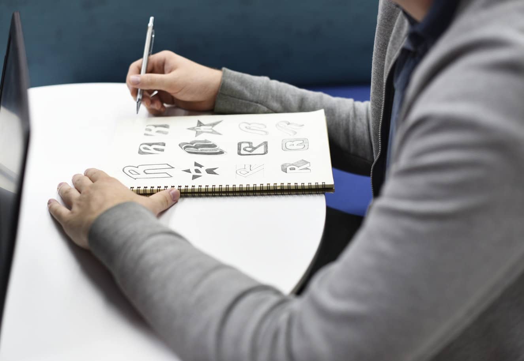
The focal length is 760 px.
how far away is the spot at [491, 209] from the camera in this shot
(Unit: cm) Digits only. 63.7
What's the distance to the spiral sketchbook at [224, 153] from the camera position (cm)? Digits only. 97.4
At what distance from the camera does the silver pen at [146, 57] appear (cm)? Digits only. 109.2
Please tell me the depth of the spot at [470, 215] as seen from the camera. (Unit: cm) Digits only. 63.9
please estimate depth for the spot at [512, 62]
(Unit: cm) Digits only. 62.9
